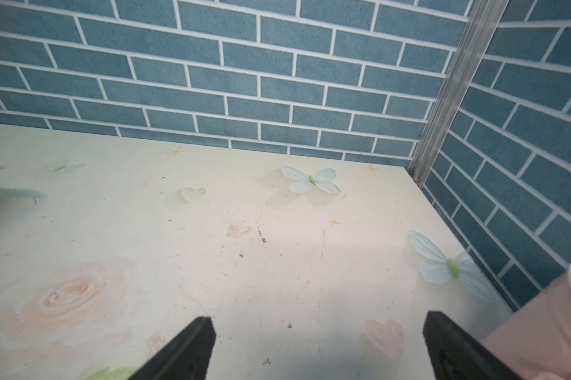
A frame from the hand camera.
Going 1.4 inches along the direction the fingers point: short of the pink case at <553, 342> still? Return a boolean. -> false
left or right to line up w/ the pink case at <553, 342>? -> Pretty sure it's right.
